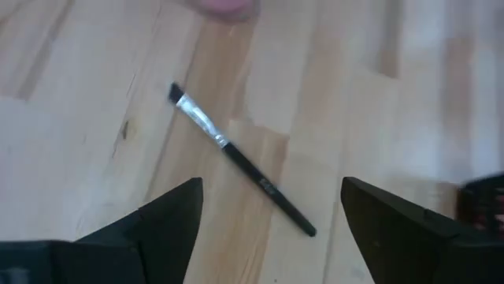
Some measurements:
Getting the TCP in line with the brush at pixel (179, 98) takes 5.7 cm left and 2.8 cm up.
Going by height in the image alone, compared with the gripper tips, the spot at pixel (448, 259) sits lower.
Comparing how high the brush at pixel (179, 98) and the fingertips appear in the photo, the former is higher.
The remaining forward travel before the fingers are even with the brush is 6.2 cm.
